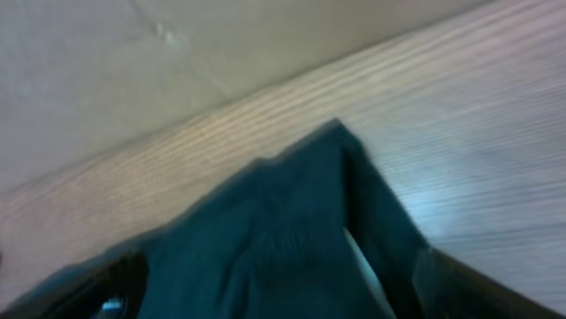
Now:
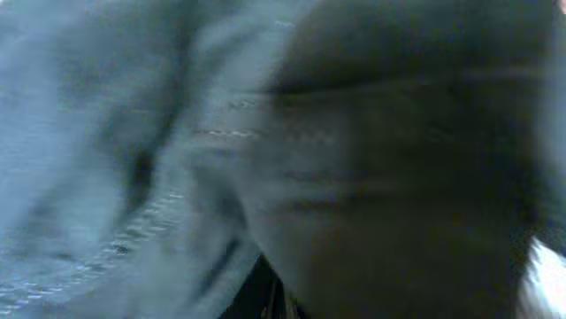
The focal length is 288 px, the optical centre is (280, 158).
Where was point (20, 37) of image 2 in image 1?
[188, 207]
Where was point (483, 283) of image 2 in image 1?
out of view
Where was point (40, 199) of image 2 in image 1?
[190, 290]
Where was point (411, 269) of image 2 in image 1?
out of view
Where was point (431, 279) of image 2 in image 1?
out of view
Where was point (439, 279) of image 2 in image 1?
out of view
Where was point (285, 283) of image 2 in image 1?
on the gripper
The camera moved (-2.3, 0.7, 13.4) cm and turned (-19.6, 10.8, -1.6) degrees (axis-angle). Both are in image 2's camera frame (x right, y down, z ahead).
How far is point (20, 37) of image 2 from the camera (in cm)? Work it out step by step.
Match in image 1: (188, 207)
Lens distortion: small
Without the rotation = (188, 207) rotated by (19.6, -10.8, 1.6) degrees = (123, 103)
Shift in x = 123 − 20 = 103 px
Pixels from centre = 123 − 280 = -157 px
Depth = (focal length × move right − pixels from centre × move ahead) ÷ shift = (288 × (-2.3) − (-157) × 13.4) ÷ 103 = (-662.4 − (-2103.8)) ÷ 103 = 1441.4 ÷ 103 = 14.0 cm
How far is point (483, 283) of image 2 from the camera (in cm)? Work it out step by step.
Match in image 1: out of view, so can't triangulate
Depth by eye ≈ 8.9 cm
